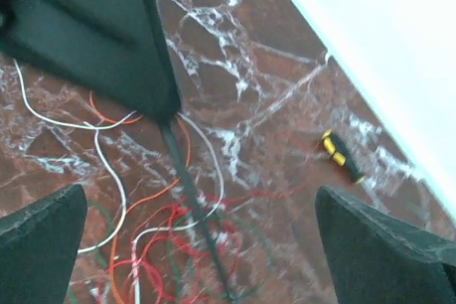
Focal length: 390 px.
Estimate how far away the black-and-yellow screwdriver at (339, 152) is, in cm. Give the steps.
Physical span ≈ 8.7 cm
Opposite edges: (325, 132), (360, 182)
Apparent span = sqrt((360 - 325)^2 + (182 - 132)^2) = 61 px
Depth = focal length * physical span / apparent span = 390 * 8.7 / 61 = 55.6 cm
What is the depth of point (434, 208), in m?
0.604
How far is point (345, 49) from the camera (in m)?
0.674
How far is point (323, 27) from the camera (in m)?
0.687
